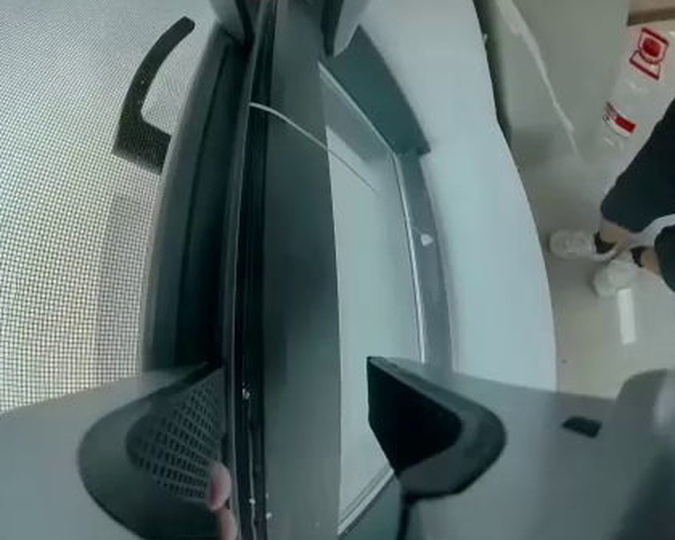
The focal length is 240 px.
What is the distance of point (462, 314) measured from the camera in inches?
26.59

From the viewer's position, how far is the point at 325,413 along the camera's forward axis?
0.13 m

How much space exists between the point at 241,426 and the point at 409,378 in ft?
0.23

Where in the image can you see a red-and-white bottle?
(640, 84)

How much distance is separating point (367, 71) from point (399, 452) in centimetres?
65.8

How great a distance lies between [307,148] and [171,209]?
8.7 cm

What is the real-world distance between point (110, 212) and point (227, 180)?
79mm

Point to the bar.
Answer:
(294, 243)

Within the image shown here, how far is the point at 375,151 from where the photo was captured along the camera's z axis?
68.2 centimetres

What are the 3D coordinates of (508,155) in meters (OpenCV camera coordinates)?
(0.539, -0.336, 0.642)

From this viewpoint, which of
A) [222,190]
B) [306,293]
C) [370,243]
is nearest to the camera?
[222,190]

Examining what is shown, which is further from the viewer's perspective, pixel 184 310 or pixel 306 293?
pixel 306 293

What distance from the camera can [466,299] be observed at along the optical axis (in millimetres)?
676

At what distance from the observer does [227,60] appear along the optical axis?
0.336 feet

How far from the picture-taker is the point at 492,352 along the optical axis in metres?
0.61

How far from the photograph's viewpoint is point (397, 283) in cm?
63.8

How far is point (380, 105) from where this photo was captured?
574 millimetres

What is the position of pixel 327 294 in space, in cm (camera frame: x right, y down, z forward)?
(-0.6, 1.4, 13.4)

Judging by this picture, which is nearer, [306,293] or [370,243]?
[306,293]
